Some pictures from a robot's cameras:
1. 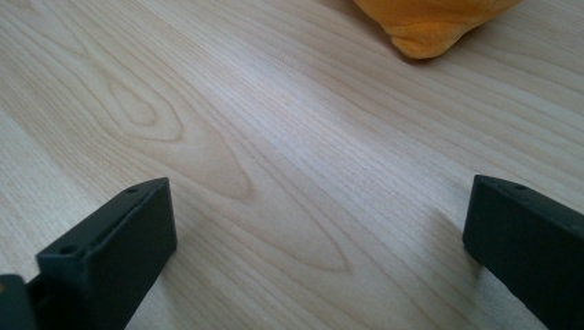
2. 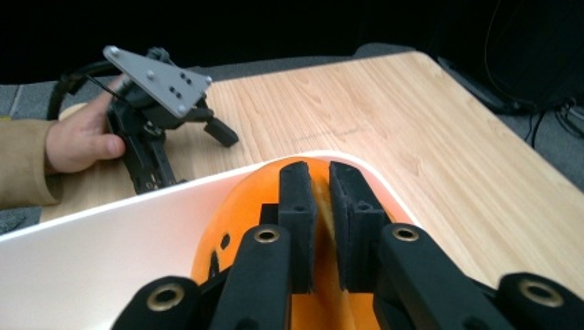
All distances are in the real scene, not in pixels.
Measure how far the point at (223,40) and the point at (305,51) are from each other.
Roughly 15 inches
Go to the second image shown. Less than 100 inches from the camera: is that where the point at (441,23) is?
Yes
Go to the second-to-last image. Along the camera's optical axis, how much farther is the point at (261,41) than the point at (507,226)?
Roughly 3 inches
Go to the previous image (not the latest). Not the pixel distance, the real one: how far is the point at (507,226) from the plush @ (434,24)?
Roughly 3 inches
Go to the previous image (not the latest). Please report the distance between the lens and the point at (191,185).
Roughly 4 inches
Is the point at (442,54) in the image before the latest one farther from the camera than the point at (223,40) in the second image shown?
No
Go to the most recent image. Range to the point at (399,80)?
Roughly 19 inches
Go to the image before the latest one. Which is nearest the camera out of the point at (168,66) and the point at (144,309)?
The point at (144,309)
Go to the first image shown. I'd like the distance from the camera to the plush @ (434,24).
Roughly 4 inches
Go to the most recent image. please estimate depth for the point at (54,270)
Roughly 7 inches
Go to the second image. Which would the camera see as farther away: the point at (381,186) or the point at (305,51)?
The point at (305,51)
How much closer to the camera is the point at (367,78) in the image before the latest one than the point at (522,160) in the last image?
10 inches
